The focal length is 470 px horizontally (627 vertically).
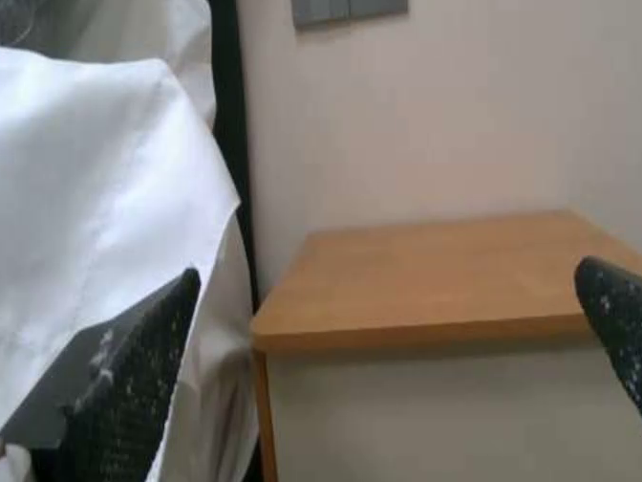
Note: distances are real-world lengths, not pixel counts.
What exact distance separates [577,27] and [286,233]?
0.494 m

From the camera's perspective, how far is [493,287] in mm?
450

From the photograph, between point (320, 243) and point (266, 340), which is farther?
point (320, 243)

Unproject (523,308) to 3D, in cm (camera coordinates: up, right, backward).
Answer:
(-4.5, 17.8, -40.1)

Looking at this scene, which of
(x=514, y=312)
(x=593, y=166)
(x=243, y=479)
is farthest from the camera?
(x=593, y=166)

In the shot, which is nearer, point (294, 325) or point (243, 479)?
point (294, 325)

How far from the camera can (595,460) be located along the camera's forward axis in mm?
411

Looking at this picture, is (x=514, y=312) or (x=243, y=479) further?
(x=243, y=479)

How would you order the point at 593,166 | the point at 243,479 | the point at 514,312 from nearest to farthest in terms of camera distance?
the point at 514,312, the point at 243,479, the point at 593,166

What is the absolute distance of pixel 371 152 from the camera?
720 millimetres

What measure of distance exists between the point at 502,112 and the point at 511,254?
0.734 ft

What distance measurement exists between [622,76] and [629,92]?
0.021 m

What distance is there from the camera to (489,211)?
2.322 feet

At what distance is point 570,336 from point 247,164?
501mm

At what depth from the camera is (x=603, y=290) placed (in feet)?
0.362

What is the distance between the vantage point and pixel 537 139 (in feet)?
2.236

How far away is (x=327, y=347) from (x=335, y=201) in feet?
1.093

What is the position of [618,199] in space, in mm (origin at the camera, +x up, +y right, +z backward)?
(47, 451, -679)

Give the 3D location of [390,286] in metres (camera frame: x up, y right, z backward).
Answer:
(-0.036, 0.074, -0.495)

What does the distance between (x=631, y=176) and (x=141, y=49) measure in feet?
2.270

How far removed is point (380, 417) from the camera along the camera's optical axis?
43.6cm

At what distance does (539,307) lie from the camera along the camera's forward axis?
1.301 feet

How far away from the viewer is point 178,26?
594 millimetres
